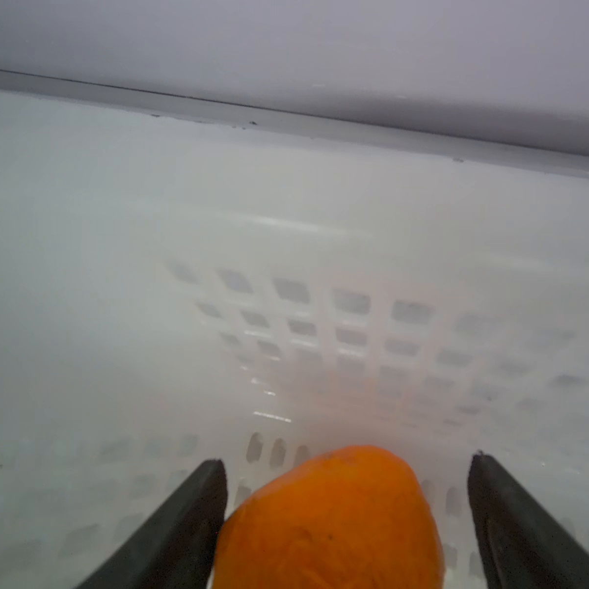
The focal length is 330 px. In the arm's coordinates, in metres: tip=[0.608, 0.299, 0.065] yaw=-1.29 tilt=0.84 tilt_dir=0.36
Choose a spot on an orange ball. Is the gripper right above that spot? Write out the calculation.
Orange ball: pixel (332, 521)
Going straight down, the gripper lands at: (339, 473)
Error right in the picture: about 0.001 m
Error up in the picture: about -0.005 m
Picture right, in the arm's axes = (cos(yaw), sin(yaw)) = (cos(-1.29), sin(-1.29)) = (0.277, -0.961)
Picture up, in the arm's axes = (-sin(yaw), cos(yaw)) = (0.961, 0.277)
Move = error right * picture right + error up * picture up = 0.001 * (0.277, -0.961) + (-0.005) * (0.961, 0.277) = (-0.005, -0.002) m
Target = tip + move = (0.608, 0.299) + (-0.005, -0.002) = (0.603, 0.297) m
Distance to move = sqrt((-0.005)^2 + (-0.002)^2) = 0.005 m
Lined up (within 0.02 m)? 0.005 < 0.02, so yes
